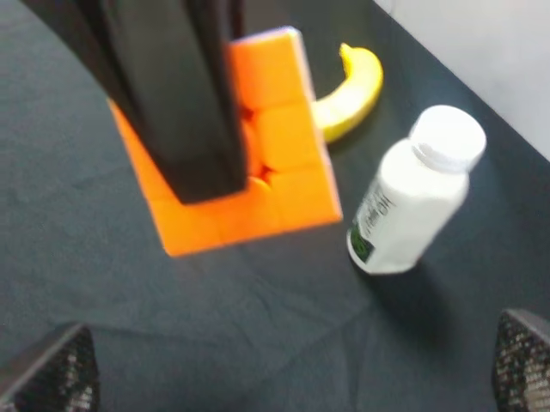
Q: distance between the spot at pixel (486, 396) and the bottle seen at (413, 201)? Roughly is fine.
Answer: 17 centimeters or so.
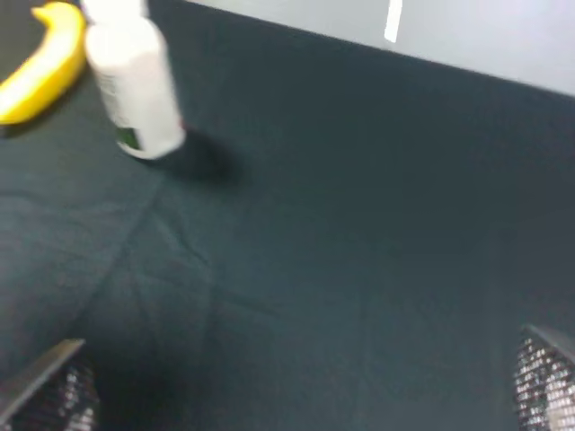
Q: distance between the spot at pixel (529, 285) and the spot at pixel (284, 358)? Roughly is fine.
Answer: 21 centimeters or so.
